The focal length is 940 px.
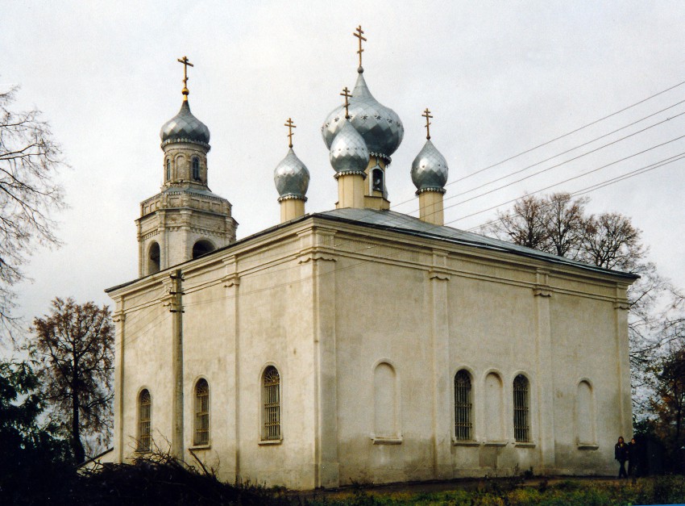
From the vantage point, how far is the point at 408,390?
23.0 m

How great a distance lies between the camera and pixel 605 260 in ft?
119

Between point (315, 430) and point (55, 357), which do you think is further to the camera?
point (55, 357)

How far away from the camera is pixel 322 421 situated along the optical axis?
69.2ft

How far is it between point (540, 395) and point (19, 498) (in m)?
16.7

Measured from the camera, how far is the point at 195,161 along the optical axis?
111 ft

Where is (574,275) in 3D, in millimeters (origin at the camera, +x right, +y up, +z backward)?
(6803, -660, -27641)

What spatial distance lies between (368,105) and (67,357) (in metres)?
18.1

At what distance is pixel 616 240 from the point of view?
36250 millimetres

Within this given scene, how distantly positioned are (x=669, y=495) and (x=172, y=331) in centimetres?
1525

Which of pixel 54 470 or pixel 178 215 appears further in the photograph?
pixel 178 215

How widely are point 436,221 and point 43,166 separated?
51.9 ft

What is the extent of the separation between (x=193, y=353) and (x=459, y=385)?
24.5 feet

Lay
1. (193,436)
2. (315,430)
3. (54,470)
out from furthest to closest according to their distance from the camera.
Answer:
(193,436), (315,430), (54,470)

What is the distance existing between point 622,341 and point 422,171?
800cm

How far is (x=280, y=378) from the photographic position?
22.7m

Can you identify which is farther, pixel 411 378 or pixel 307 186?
pixel 307 186

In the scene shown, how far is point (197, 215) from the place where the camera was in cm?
3262

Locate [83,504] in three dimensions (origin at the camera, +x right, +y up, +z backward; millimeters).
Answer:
(-3521, -3417, -12836)

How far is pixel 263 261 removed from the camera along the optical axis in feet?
77.7

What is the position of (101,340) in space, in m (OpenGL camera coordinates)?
(-10.09, -3.64, -39.50)

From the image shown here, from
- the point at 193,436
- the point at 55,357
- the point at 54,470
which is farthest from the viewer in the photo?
the point at 55,357

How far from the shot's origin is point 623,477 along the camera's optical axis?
82.9 ft
